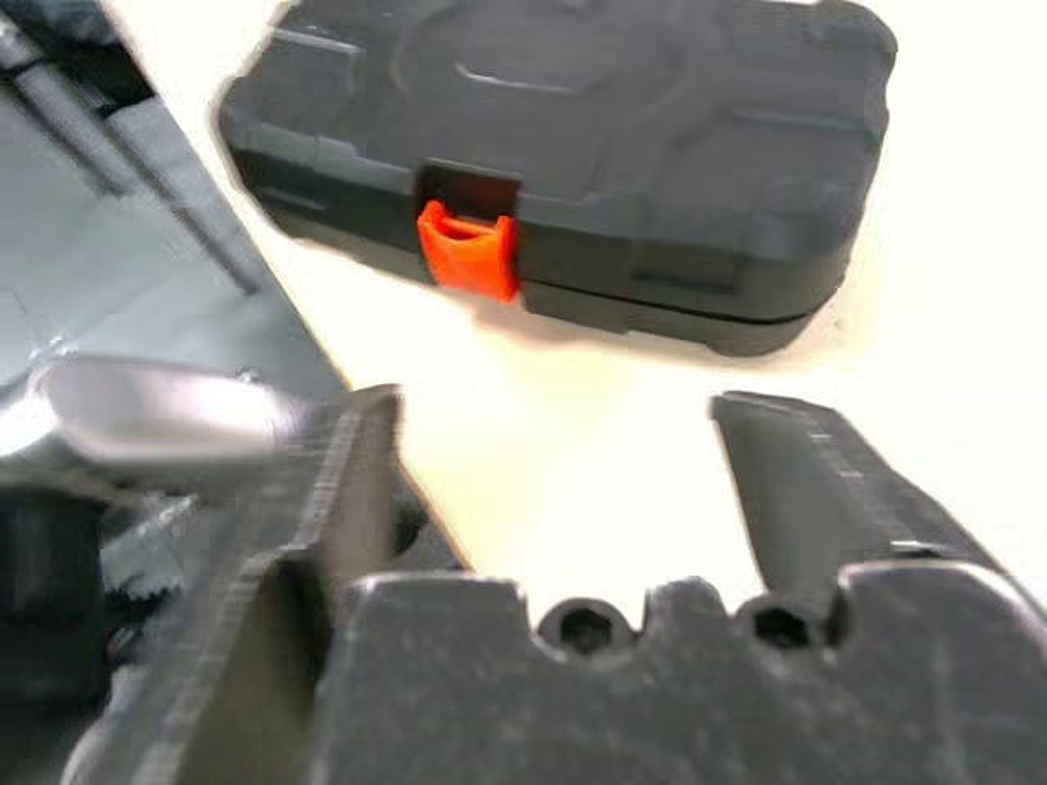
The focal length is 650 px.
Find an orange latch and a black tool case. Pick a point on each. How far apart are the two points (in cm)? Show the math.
Orange latch: pixel (467, 252), depth ~ 19.8 cm
Black tool case: pixel (678, 151), depth ~ 19.3 cm
Difference across the image ~ 7.0 cm
Depth difference = 19.8 - 19.3 = 0.5 cm
Distance = sqrt(difference across the image**2 + depth difference**2) = sqrt(7.0**2 + 0.5**2) = 7.0 cm
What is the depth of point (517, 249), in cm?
20.1
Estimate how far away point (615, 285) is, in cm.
20.3
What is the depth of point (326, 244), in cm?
26.4
